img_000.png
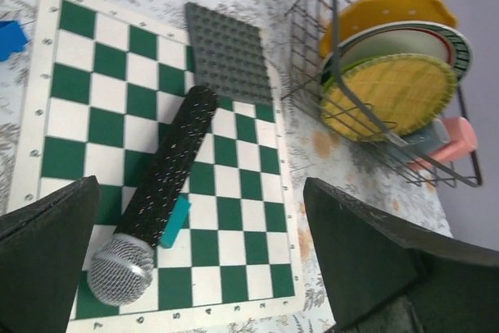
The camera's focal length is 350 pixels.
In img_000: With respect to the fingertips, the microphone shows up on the left side of the frame.
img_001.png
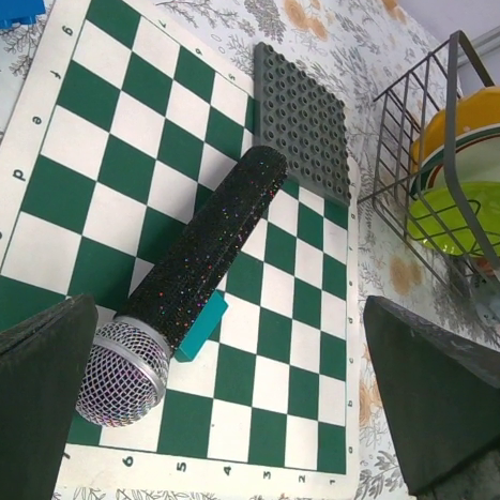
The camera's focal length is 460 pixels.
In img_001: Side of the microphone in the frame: left.
